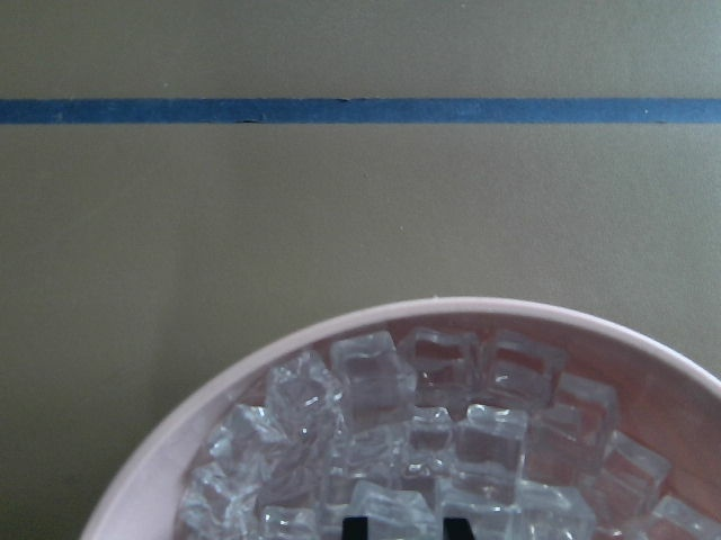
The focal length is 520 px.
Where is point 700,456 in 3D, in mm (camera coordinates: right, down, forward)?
(101, 56, 155)

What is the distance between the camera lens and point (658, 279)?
221 millimetres

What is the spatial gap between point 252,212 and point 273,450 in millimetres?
98

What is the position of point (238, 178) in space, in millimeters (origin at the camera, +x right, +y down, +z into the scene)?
(-52, -38, 218)

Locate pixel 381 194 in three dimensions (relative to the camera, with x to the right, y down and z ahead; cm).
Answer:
(0.8, -3.1, 21.8)

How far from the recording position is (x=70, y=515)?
22.4cm

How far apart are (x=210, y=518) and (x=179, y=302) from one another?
3.47 inches

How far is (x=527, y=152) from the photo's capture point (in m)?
0.218

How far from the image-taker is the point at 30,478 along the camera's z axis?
0.733 ft

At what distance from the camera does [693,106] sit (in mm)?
217

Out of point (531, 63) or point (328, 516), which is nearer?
point (328, 516)

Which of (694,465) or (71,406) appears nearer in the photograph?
(694,465)

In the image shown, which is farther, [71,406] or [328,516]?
[71,406]

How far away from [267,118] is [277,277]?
0.217ft

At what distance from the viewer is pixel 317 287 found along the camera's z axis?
0.723 feet

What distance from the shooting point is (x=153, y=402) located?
0.730 ft

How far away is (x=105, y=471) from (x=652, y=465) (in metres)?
0.214

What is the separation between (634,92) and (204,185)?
0.602 ft

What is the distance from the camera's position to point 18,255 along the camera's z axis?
8.61 inches

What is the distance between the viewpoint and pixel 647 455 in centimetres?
17.4

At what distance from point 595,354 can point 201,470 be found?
126 mm
